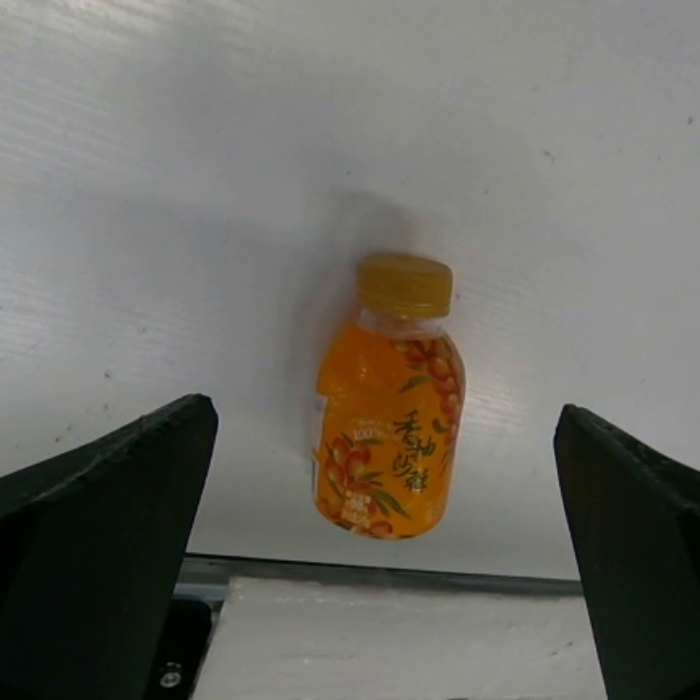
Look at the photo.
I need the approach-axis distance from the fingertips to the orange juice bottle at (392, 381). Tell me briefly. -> Estimated 66 mm.
